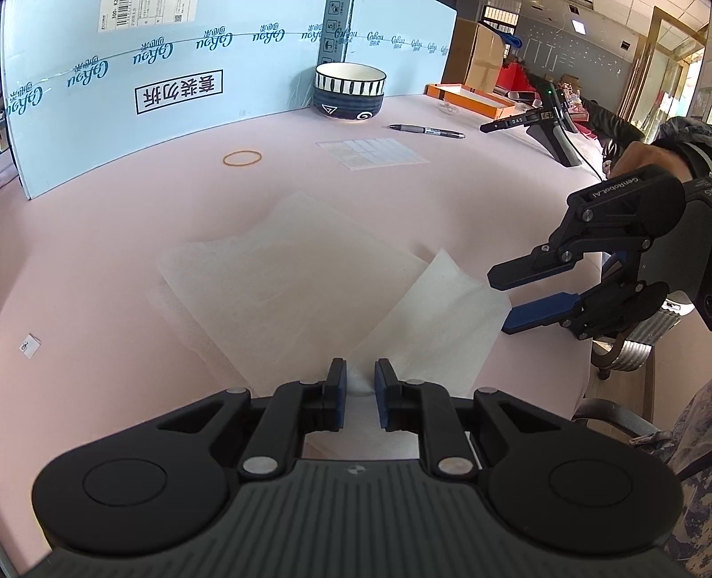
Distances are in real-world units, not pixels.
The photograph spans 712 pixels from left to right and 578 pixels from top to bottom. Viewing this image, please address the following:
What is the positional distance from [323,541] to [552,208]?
0.463 metres

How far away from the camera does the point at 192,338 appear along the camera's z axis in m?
0.173

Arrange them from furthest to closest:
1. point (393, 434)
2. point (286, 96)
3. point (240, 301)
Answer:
point (286, 96) > point (240, 301) > point (393, 434)

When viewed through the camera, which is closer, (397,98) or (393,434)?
(393,434)

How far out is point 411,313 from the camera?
212mm

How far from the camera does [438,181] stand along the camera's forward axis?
1.192ft

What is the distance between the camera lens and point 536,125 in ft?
1.802

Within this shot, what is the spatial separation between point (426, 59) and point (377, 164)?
1.904ft

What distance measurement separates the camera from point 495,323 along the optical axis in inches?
8.38

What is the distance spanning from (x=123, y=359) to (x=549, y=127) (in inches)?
28.94

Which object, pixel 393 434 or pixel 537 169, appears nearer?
pixel 393 434

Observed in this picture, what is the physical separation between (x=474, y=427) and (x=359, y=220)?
21.6cm

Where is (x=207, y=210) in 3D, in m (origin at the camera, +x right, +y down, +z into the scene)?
(-0.128, -0.069, 0.261)

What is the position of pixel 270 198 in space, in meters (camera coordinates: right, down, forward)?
(-0.077, -0.082, 0.286)

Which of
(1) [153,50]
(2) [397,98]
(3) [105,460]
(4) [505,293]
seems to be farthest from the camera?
(2) [397,98]

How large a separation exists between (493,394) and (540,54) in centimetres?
640.1

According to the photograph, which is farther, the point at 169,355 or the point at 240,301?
the point at 240,301

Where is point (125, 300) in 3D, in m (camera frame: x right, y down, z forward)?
(-0.151, 0.007, 0.181)

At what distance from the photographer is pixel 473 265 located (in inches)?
10.29

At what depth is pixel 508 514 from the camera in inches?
1.64

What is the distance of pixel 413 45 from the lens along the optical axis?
2.048 feet

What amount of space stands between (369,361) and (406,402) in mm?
75

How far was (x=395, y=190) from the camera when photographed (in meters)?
0.329
